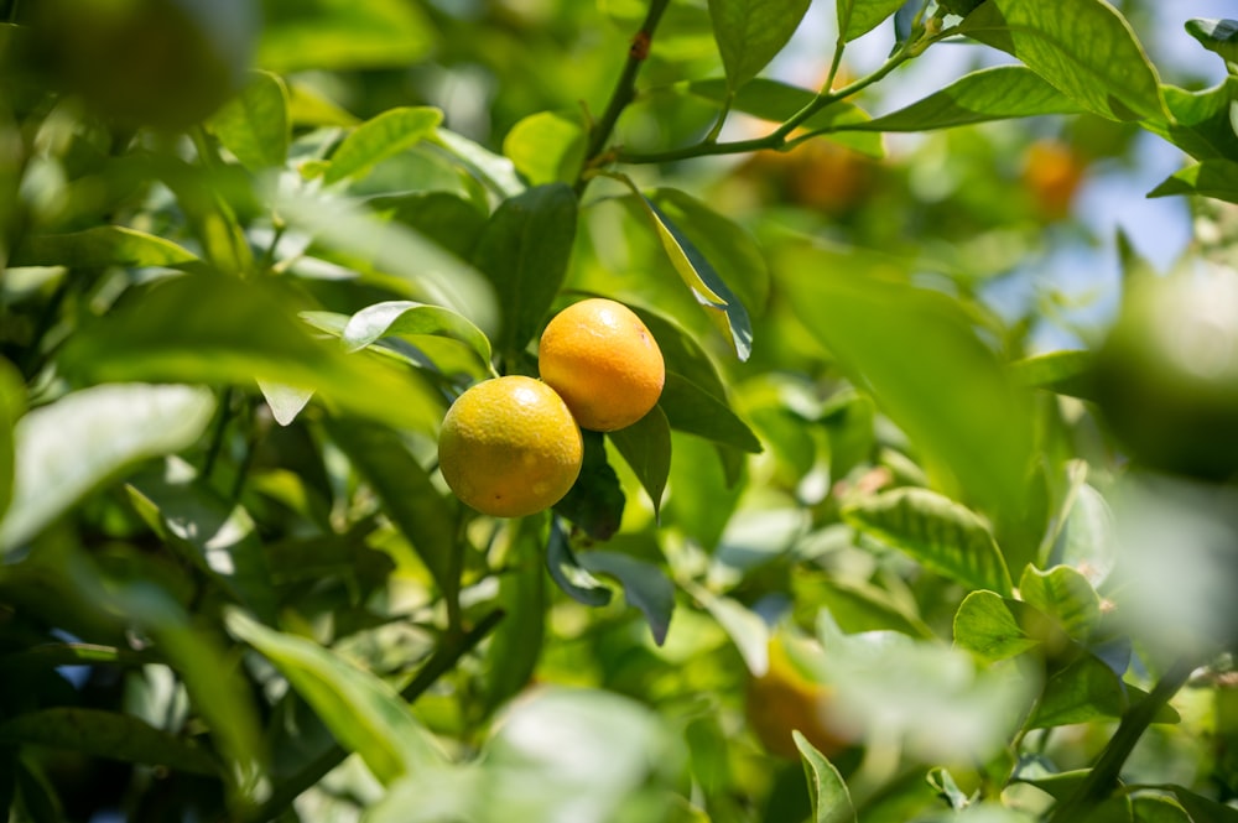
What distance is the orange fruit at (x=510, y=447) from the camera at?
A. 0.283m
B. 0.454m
B.
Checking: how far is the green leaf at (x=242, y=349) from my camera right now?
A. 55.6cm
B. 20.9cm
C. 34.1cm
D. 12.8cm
C.
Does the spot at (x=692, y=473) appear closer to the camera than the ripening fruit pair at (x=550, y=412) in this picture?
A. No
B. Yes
A.
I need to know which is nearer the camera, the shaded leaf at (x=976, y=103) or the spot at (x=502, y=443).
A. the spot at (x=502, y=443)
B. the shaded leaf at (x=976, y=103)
A.
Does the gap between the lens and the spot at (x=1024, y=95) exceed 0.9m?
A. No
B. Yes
A.
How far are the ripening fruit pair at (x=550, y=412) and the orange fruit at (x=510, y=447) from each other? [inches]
0.7in
